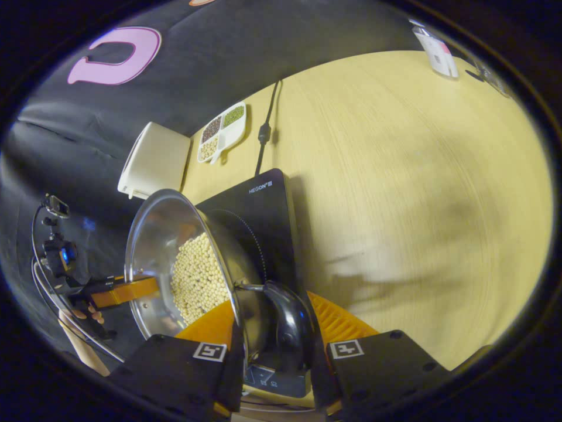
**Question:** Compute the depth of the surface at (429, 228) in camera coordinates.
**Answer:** 15.5 cm

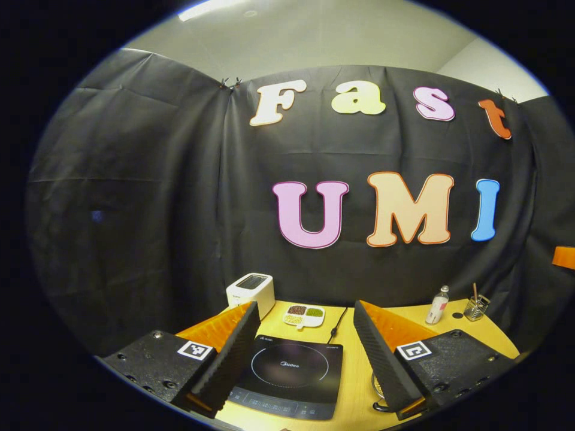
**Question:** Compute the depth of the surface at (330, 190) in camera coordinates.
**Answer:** 67.4 cm

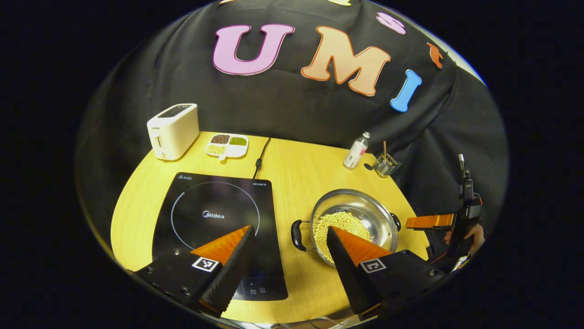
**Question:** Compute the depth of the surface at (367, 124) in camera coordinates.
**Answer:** 60.7 cm

